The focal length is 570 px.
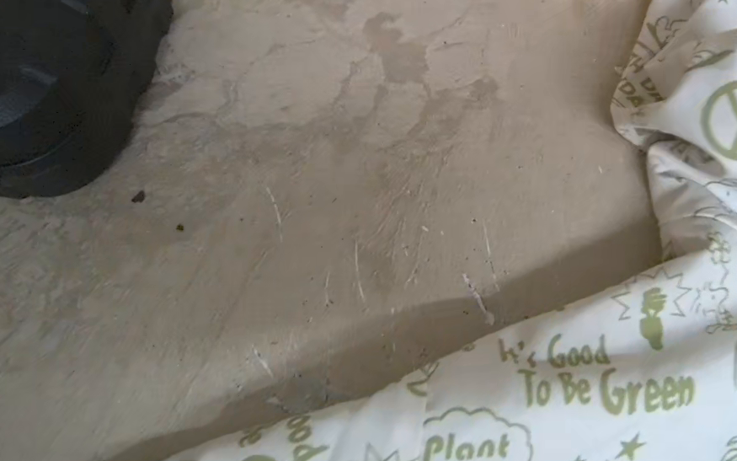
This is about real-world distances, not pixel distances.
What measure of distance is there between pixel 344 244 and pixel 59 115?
12.2 centimetres

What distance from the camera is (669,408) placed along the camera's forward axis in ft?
0.71

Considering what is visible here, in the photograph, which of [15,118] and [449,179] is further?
[449,179]

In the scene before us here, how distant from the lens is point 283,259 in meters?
0.28

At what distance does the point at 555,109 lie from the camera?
0.957 feet

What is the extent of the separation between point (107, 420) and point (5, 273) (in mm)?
79

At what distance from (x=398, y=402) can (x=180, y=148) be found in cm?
16.0

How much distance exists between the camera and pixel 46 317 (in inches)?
10.88

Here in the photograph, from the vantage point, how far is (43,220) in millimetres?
292

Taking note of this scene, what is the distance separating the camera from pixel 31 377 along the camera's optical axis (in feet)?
0.88

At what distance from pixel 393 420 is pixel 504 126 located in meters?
0.15

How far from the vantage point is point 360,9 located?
1.061 ft

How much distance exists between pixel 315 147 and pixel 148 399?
0.408ft

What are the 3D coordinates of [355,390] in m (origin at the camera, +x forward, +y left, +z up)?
(0.255, 0.002, -0.063)

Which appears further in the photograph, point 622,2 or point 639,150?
point 622,2

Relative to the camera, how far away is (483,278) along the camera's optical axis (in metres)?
0.26

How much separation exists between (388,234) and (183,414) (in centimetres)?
10.8

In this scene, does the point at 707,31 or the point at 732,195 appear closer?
the point at 732,195

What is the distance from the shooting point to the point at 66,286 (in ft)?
0.92

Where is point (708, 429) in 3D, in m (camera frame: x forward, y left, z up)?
(0.222, -0.144, -0.079)

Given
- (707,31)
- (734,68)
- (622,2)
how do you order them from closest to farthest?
(734,68)
(707,31)
(622,2)

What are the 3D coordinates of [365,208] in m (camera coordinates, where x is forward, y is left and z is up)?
(0.281, -0.001, 0.011)

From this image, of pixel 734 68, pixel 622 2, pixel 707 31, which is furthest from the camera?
pixel 622 2
